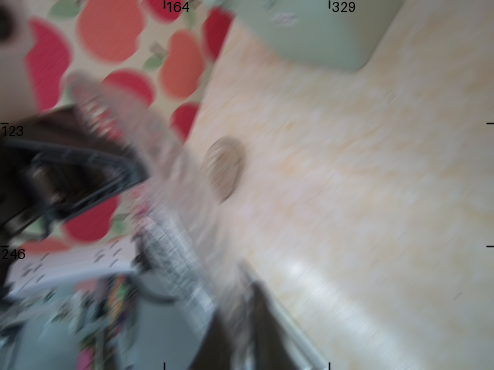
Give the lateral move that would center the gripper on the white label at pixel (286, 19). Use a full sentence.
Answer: The side offset from the fingertips to the white label at pixel (286, 19) works out to 63 mm right.
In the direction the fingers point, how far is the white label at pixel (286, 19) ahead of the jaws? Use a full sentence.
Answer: To be level with the white label at pixel (286, 19), the gripper must still advance 273 mm.
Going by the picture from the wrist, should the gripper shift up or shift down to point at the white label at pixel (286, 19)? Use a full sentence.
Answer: Per the wrist feed, pointing the jaws at the white label at pixel (286, 19) needs a move up.
